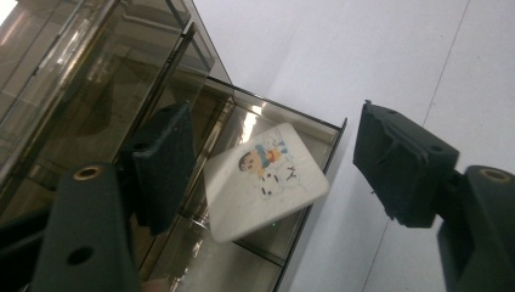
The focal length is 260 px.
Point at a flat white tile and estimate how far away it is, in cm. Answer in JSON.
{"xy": [265, 180], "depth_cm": 13.7}
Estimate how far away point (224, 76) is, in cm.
15.5
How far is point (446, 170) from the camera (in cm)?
6.6
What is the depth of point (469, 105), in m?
0.154
